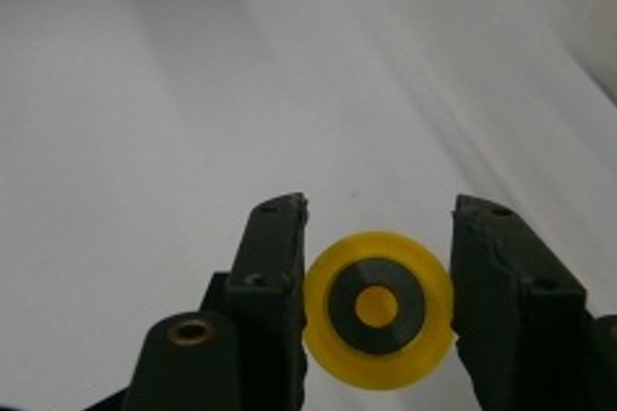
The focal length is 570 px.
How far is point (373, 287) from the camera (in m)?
0.088
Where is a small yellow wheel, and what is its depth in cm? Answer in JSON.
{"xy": [378, 287], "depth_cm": 8.8}
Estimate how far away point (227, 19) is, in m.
0.231
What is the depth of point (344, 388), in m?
0.159
